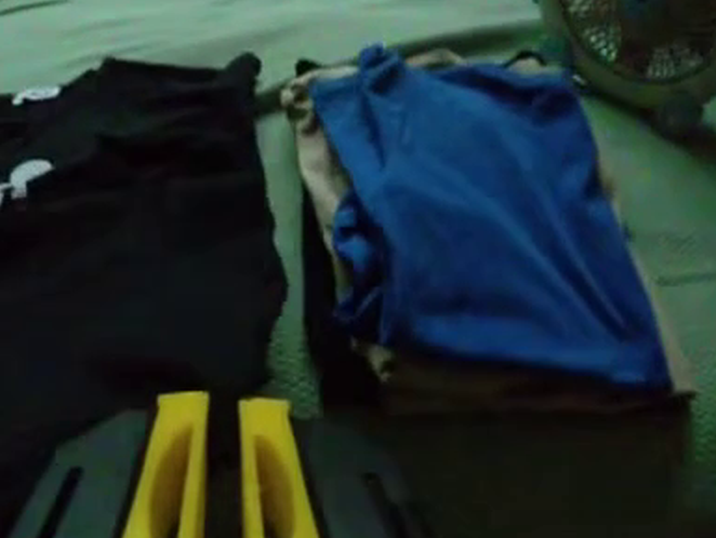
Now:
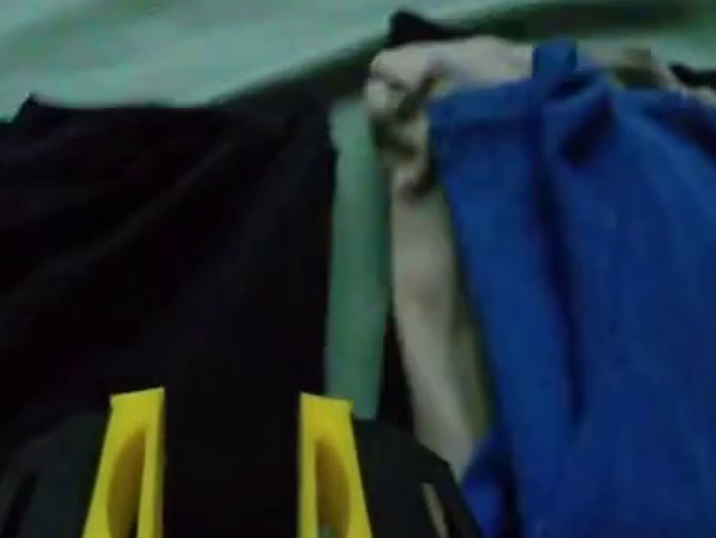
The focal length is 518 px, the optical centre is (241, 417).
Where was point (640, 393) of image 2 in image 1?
[420, 159]
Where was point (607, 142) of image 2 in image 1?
[398, 86]
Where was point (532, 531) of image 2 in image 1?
[367, 200]
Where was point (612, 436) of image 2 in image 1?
[402, 168]
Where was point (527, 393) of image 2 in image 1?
[361, 169]
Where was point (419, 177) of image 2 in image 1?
[310, 123]
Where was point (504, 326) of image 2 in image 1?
[350, 154]
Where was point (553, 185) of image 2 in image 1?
[369, 101]
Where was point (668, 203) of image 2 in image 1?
[441, 104]
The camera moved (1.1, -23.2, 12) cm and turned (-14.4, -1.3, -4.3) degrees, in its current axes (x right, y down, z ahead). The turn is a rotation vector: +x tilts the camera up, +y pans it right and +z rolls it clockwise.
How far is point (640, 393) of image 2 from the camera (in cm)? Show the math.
Match in image 1: (420, 159)
Lens distortion: too large to triangulate
Estimated depth ≈ 14.4 cm
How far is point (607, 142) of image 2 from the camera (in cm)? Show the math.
Match in image 1: (398, 86)
Lens distortion: too large to triangulate
Estimated depth ≈ 16.1 cm
